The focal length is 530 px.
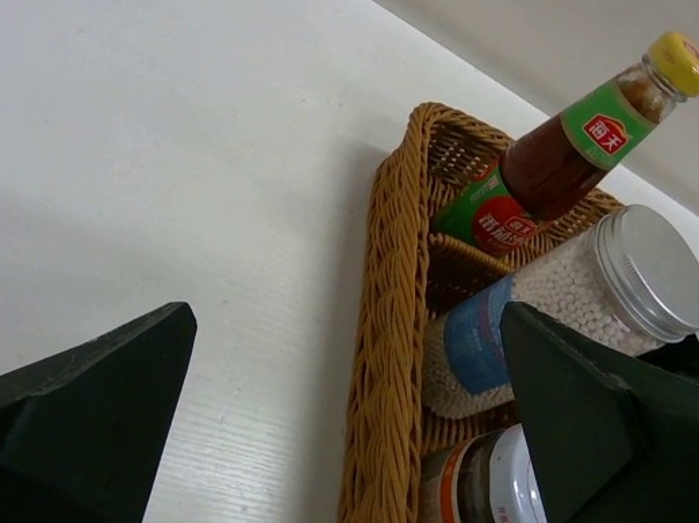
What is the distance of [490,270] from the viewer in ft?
1.027

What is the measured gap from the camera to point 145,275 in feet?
0.868

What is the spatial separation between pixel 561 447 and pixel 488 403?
0.180m

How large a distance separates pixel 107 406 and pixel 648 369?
0.333ft

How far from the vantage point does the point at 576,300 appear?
215 millimetres

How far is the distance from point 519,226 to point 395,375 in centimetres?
13.1

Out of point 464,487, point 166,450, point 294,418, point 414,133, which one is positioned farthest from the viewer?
point 414,133

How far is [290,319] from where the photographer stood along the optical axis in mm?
294

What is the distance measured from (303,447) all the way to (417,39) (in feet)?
1.357

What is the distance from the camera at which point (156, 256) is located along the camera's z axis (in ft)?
0.893

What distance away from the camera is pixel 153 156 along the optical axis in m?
0.300

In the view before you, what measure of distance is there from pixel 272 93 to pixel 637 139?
0.236m

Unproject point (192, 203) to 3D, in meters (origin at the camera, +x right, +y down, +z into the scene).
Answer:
(-0.088, -0.033, 0.298)

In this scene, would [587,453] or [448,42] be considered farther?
[448,42]

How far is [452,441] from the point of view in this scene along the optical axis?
0.304 metres

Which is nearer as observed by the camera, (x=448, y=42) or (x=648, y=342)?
(x=648, y=342)

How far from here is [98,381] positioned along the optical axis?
0.328 feet

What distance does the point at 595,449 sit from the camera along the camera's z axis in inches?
3.53

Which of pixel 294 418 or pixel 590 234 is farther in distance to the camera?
pixel 294 418

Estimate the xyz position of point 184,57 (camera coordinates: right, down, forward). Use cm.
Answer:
(-10.9, -13.5, 34.8)

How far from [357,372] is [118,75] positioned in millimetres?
225

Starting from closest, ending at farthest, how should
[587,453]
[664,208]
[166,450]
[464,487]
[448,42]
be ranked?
[587,453] → [464,487] → [166,450] → [448,42] → [664,208]

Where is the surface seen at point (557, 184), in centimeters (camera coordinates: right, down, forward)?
(11.5, -4.2, 28.6)
